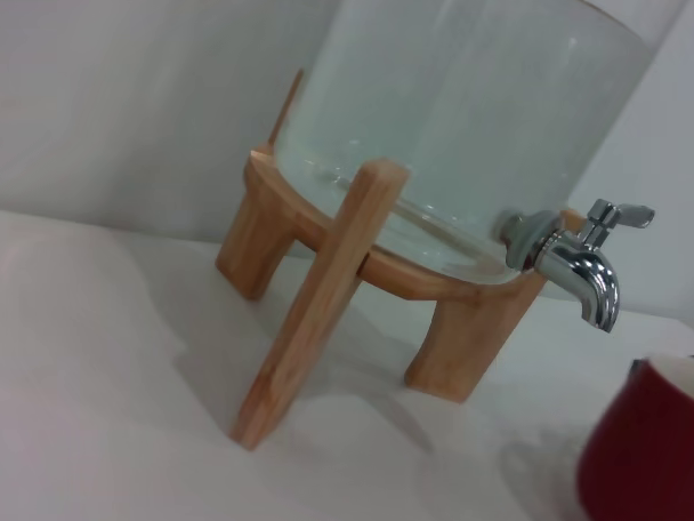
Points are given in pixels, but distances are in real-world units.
Measure how far the point at (147, 397) and the point at (388, 259) are from each other. Reply in plain English.
=> Best guess: 0.117 meters.
In this image, is the point at (388, 259) over 0.44 meters away from the camera?
=> No
How far away from the viewer does the point at (147, 397) sit? Reply in plain English.
=> I'd estimate 0.295 meters.
Give me the range from the camera to the point at (643, 211). Reply in plain English.
=> Around 0.322 meters.
The point at (190, 23) is it farther from camera than the point at (85, 304)?
=> Yes
